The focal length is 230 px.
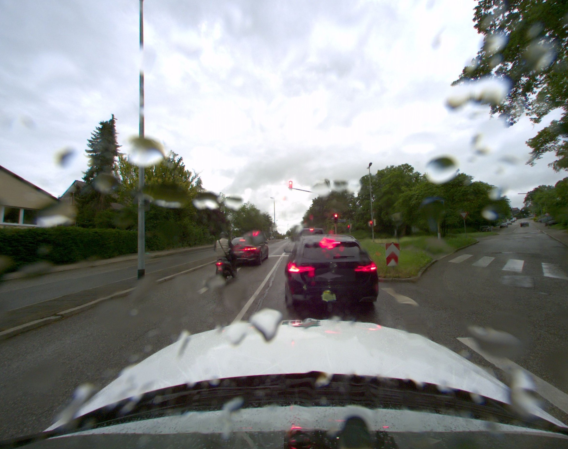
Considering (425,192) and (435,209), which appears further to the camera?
(425,192)

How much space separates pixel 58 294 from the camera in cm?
710

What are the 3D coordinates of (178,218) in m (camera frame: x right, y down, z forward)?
(-12.76, -0.64, 29.59)

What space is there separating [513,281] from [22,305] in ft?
41.8

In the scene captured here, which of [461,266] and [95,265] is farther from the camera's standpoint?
[95,265]

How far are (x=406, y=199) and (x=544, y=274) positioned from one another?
12840mm

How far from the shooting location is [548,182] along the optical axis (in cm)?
1858

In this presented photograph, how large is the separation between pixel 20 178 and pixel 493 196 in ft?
247

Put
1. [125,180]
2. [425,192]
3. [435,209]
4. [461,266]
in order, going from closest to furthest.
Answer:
[461,266]
[435,209]
[425,192]
[125,180]

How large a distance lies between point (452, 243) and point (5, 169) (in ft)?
111

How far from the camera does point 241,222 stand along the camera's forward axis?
73.0 m

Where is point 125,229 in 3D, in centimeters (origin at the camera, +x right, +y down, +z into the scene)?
(-1490, 46, 2305)

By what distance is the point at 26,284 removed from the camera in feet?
31.1

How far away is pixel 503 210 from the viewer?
5092cm

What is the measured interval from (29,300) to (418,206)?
23007 mm

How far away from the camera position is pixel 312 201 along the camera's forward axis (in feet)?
240

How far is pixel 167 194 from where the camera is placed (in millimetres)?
26873

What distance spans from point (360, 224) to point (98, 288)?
1833 inches

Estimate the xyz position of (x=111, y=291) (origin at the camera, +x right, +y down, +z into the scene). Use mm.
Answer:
(-4617, 1789, 6554)

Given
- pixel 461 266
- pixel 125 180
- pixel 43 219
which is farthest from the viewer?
pixel 125 180

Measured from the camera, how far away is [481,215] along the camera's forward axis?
52.6 meters

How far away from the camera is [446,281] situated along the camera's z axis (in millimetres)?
6419

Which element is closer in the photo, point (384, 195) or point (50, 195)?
point (50, 195)
